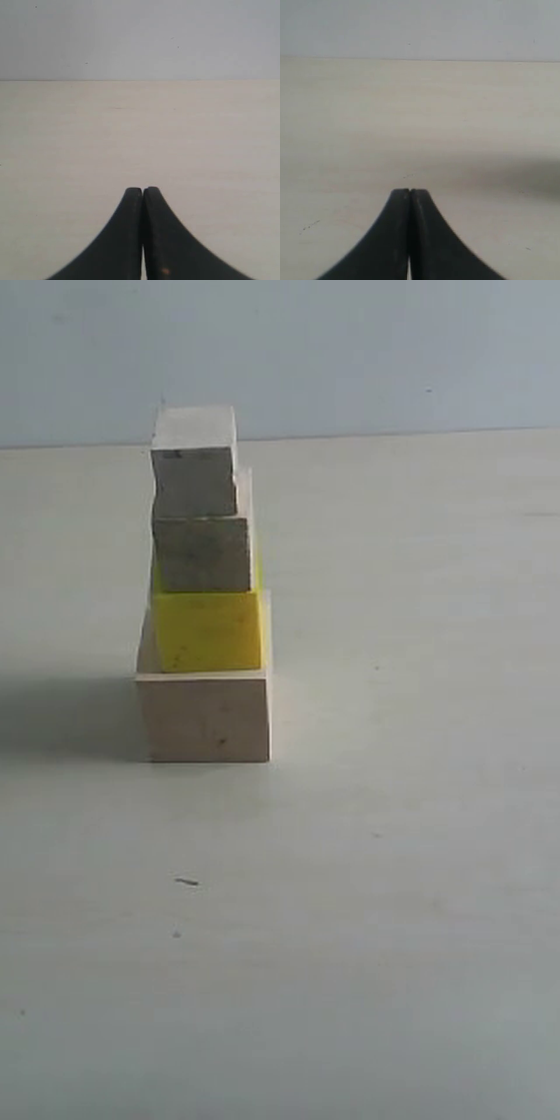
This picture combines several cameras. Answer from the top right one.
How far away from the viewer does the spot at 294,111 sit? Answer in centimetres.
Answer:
49.0 cm.
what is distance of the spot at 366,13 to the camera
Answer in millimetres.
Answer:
608 mm.
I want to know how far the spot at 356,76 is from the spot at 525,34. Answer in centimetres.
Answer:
34.4 cm.
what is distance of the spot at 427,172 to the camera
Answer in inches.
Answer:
15.3 in.
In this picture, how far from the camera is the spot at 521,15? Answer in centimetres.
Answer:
61.1 cm.
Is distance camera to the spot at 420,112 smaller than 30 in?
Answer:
Yes.
